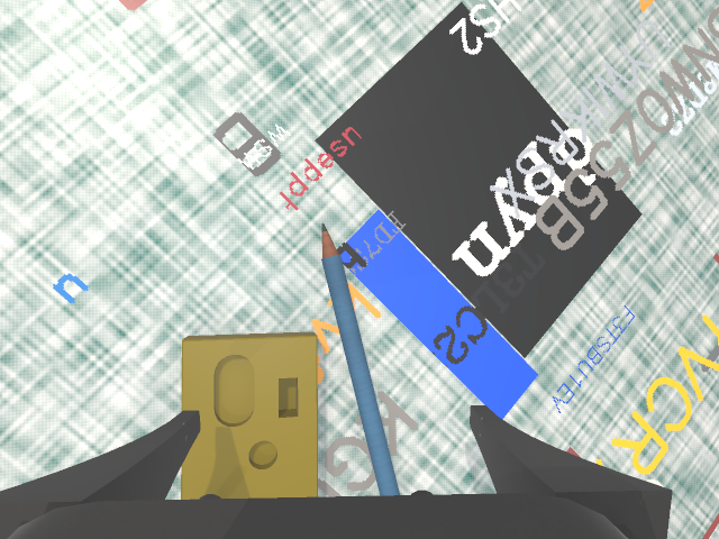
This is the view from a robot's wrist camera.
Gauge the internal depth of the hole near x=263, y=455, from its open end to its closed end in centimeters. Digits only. 0.4
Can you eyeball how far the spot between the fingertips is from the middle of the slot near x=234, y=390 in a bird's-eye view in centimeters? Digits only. 3.2
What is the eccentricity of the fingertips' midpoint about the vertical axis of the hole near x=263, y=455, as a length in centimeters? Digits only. 3.0
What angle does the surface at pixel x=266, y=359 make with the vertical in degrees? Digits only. 90
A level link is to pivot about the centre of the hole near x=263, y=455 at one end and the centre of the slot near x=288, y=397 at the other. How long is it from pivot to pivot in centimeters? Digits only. 2.2
